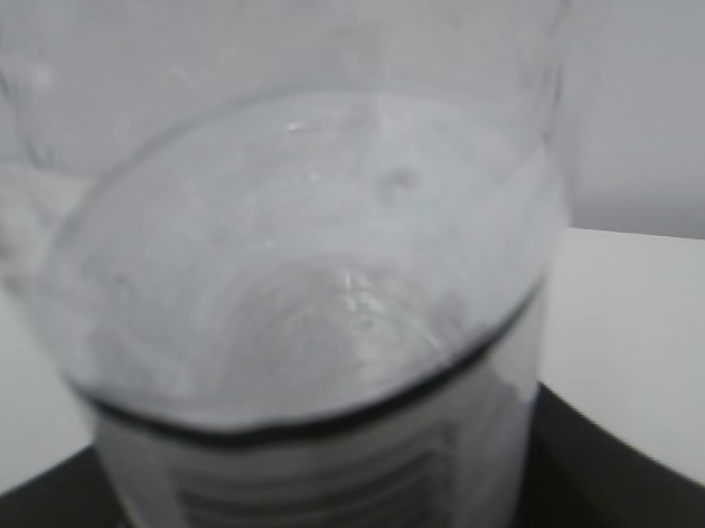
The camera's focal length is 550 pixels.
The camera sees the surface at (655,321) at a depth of 27.5 centimeters.
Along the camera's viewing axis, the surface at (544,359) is 26.4 centimeters out.
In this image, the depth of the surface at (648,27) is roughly 28.2 centimeters.
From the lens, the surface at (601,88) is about 30.7 centimeters away.
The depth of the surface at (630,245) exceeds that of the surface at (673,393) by 7.8 centimeters.
